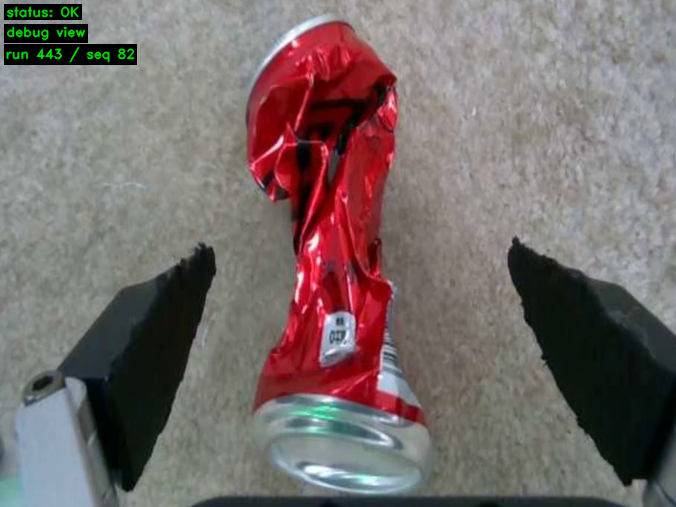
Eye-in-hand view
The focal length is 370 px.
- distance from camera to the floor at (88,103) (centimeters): 20.4
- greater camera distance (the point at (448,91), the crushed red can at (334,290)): point at (448,91)
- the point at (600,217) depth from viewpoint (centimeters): 14.2
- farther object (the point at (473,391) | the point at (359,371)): point at (473,391)
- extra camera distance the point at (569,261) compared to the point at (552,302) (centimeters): 3.8
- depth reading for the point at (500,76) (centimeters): 16.7
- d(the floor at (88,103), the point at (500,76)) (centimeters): 21.8
